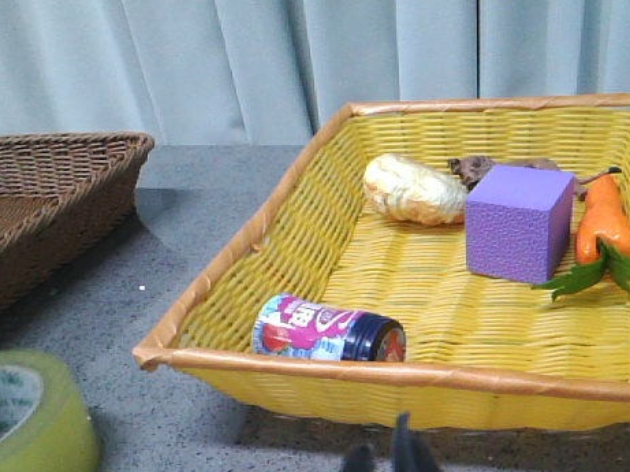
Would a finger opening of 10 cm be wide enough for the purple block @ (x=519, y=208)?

yes

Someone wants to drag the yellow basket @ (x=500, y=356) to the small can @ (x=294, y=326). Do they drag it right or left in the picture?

left

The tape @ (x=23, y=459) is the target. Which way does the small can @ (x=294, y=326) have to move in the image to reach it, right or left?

left

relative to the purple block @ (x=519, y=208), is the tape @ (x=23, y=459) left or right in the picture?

left

